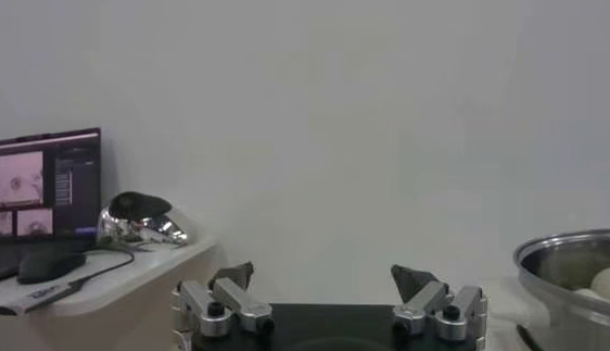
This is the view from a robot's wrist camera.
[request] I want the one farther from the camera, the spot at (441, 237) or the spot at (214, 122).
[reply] the spot at (214, 122)
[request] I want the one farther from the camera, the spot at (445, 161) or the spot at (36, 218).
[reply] the spot at (36, 218)
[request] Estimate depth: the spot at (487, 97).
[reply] ~657 mm
